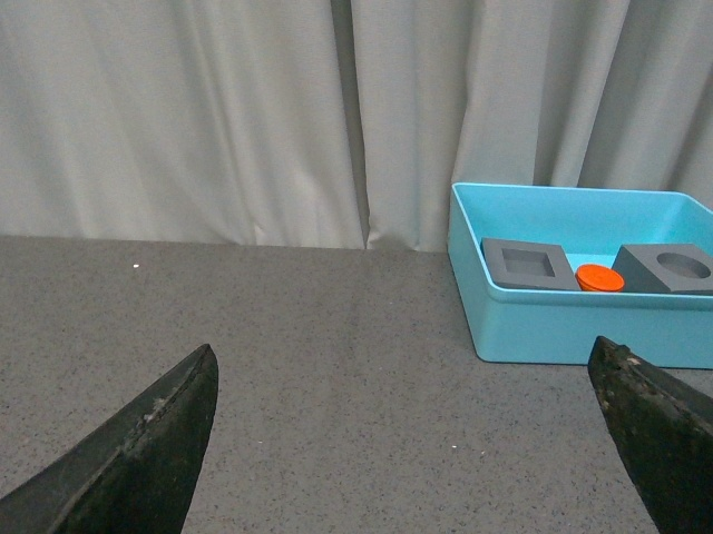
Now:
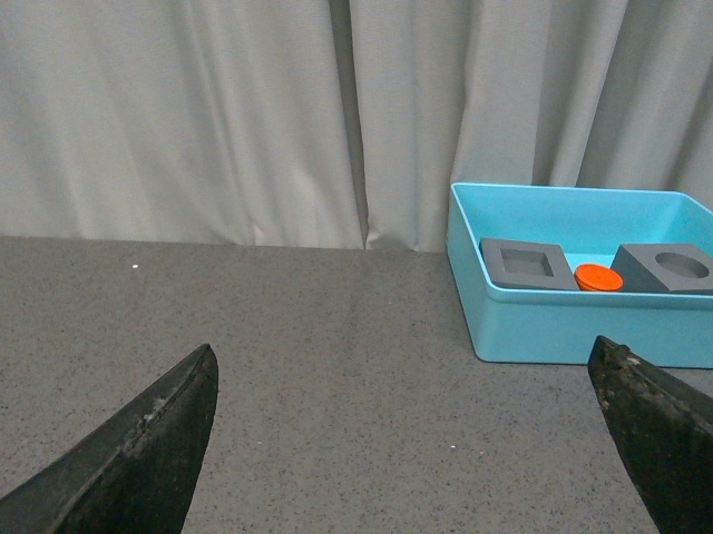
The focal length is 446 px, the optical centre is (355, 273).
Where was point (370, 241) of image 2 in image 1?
[371, 241]
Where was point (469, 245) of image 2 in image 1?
[470, 245]
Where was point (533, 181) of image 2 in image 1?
[534, 182]
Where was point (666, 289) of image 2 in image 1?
[668, 290]
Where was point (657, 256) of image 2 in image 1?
[659, 256]
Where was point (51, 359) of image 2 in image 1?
[52, 359]
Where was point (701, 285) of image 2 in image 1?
[702, 285]
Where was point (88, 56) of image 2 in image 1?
[89, 55]
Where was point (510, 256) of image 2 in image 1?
[512, 256]
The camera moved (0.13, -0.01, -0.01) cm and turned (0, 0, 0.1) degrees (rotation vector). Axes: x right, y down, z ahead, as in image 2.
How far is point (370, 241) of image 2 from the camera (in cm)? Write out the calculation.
Match in image 1: (371, 241)
Lens distortion: small
With the camera's turn undone = (371, 241) rotated by (0, 0, -0.1) degrees = (371, 241)
Disparity in x = 371 - 370 = 1 px, too small to triangulate
Depth ≈ 64.3 cm
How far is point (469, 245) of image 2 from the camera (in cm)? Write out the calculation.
Match in image 1: (470, 245)
Lens distortion: small
With the camera's turn undone = (470, 245) rotated by (0, 0, -0.1) degrees = (470, 245)
Disparity in x = 470 - 469 = 1 px, too small to triangulate
Depth ≈ 49.1 cm
